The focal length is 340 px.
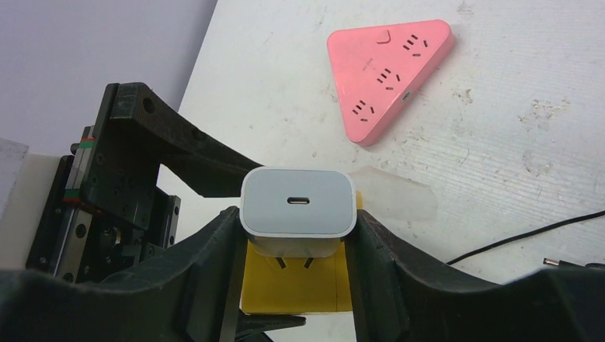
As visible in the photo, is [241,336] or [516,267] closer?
[241,336]

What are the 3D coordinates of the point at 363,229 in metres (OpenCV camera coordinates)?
(0.021, 0.020, 0.114)

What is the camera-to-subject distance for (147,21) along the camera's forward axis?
0.61m

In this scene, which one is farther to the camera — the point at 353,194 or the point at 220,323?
the point at 353,194

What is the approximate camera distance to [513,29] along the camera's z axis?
318 millimetres

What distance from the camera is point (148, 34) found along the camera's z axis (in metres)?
0.62

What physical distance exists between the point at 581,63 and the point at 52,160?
1.239 feet

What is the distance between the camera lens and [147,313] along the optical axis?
0.05 m

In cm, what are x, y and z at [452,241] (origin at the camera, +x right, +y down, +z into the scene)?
(14.2, 6.7, 31.8)

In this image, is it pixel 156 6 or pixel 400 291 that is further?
pixel 156 6

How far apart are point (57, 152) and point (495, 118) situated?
657 mm

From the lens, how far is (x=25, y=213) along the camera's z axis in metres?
0.12

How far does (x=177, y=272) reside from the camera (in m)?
0.07

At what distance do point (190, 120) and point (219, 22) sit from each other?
19.4cm

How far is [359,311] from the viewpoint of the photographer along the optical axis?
0.364 ft

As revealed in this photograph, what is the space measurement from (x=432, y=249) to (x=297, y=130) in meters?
0.23

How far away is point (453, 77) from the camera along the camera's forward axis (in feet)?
1.14

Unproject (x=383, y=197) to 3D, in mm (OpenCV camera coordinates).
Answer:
(89, 29, 370)

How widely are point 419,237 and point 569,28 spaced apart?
0.750ft

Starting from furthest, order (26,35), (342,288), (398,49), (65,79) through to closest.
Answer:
1. (65,79)
2. (26,35)
3. (398,49)
4. (342,288)

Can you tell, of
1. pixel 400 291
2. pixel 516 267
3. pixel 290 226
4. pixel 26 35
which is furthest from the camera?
pixel 26 35

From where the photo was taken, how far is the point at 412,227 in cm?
34.4

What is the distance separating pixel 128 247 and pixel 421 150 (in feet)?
0.94
